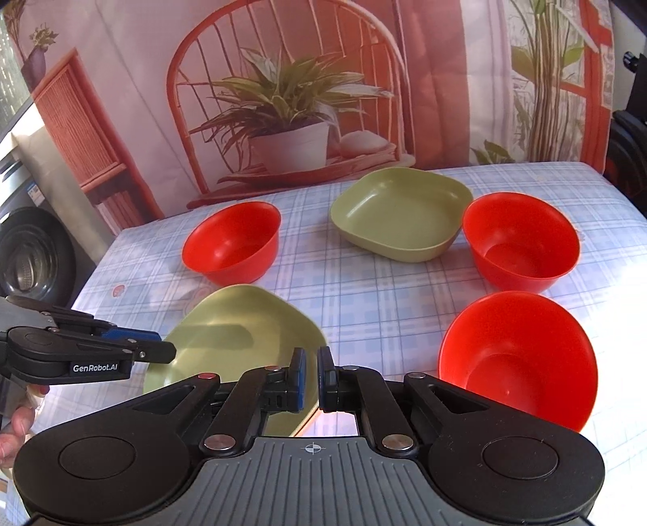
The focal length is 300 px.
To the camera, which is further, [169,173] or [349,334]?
[169,173]

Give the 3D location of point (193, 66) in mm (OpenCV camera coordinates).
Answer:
(-194, -359, 383)

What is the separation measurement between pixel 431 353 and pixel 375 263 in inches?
4.54

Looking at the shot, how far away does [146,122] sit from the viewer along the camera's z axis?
1.491 ft

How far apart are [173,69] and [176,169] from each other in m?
0.211

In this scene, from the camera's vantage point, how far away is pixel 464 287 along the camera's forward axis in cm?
25.7

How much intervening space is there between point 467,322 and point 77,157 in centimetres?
76.4

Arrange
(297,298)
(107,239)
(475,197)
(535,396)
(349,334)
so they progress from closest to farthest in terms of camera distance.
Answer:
(535,396) < (349,334) < (297,298) < (475,197) < (107,239)

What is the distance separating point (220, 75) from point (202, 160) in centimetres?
17.7

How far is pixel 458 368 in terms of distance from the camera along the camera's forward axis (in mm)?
188

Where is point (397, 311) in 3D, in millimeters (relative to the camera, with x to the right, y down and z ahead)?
(78, 26, 262)

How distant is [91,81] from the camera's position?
0.365m

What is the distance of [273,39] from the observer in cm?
35.4

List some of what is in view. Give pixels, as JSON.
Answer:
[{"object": "washing machine", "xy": [36, 251]}]

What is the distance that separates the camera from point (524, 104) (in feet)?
1.250

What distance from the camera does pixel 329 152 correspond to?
20.08 inches

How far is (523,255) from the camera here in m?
0.254

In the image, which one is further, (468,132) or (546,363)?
(468,132)
